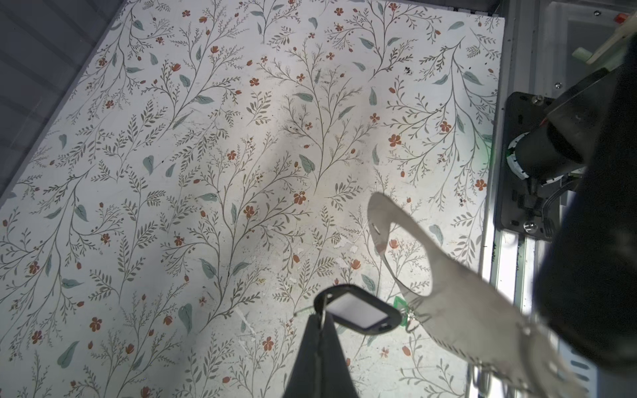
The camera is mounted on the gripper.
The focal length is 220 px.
- How far back from the lens is the surface at [205, 181] in cm?
- 34.1 cm.
- How much is the distance from the black-framed key tag at [358, 310] to the surface at [354, 207] in cm?
- 22.7 cm.
- depth from camera for the surface at [377, 55]
Report lengths in cm.
- 37.7 cm.
- How far do you reckon the surface at [205, 181] is from the surface at [412, 145] in cm?
- 31.6 cm.
- For this image, determine the depth of the surface at [421, 343]. Report lengths in cm.
- 26.9 cm.
